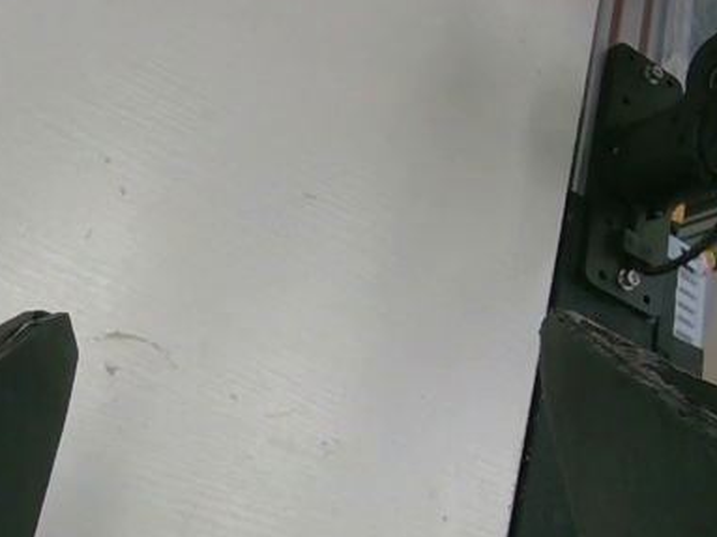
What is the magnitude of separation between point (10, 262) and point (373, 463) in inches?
8.06

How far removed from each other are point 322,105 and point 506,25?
17.1 centimetres

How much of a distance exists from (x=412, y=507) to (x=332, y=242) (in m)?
0.146

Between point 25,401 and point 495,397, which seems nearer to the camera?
point 25,401

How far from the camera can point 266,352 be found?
40.3 centimetres

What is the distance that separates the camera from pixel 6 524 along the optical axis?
0.115 meters

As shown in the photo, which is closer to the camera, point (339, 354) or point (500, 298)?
point (339, 354)

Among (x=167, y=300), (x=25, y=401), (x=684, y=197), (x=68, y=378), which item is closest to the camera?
(x=25, y=401)

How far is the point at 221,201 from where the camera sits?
0.411 metres

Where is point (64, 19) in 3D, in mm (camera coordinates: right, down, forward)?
(-150, -127, 390)

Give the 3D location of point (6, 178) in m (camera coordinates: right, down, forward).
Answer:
(-0.164, -0.042, 0.358)

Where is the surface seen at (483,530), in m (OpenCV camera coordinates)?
(0.066, 0.140, 0.442)

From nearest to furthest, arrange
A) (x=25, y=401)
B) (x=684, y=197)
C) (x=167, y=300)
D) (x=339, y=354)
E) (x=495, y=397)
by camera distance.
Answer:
(x=25, y=401) < (x=167, y=300) < (x=339, y=354) < (x=495, y=397) < (x=684, y=197)

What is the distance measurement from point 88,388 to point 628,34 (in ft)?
1.569

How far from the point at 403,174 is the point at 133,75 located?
0.166 meters

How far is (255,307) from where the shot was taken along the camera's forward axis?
406 mm

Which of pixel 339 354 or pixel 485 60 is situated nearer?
pixel 339 354

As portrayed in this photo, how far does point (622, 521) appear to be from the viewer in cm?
11.3

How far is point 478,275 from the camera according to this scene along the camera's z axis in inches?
19.05

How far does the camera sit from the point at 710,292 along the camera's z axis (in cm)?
59.1

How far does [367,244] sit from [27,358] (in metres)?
0.334

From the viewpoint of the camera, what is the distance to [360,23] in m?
0.486

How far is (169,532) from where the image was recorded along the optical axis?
0.359m
